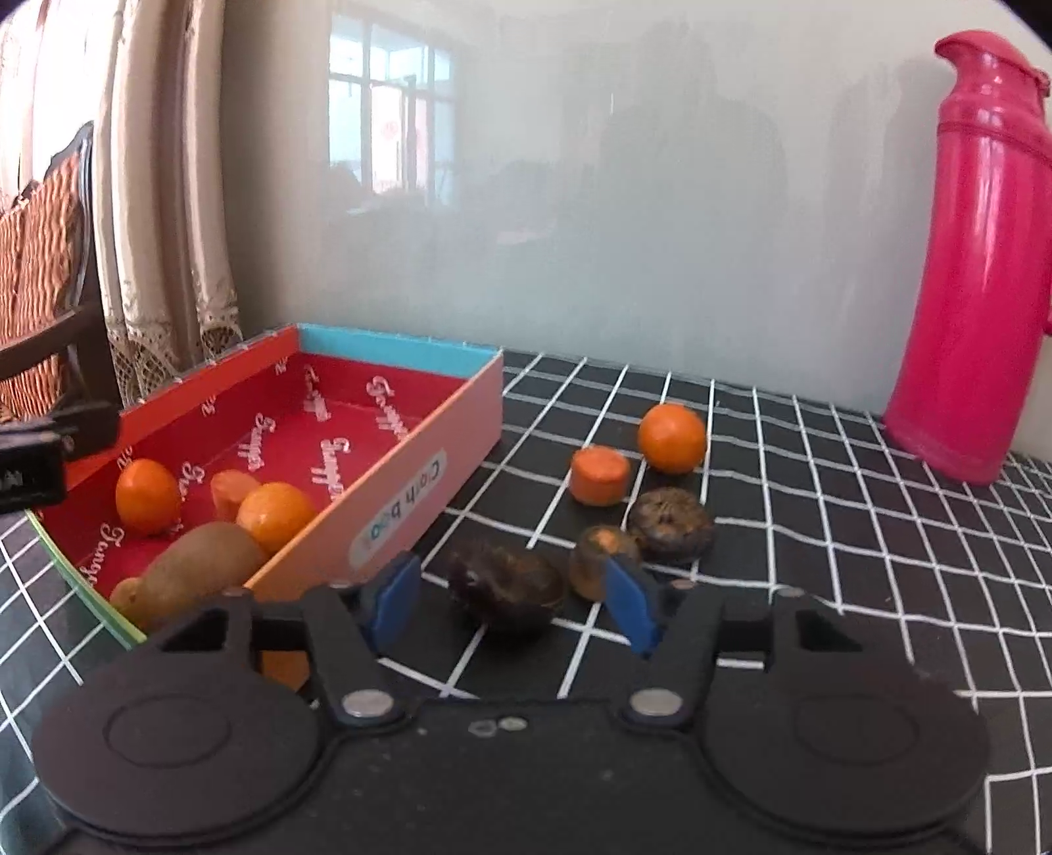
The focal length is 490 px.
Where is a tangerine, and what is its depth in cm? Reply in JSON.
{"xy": [674, 440], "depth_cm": 25.8}
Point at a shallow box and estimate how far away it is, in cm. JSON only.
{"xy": [381, 425], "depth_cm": 31.5}
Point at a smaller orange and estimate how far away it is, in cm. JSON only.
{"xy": [275, 512], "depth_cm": 18.5}
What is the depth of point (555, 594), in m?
0.174
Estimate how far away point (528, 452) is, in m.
0.298
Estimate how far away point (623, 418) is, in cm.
34.0
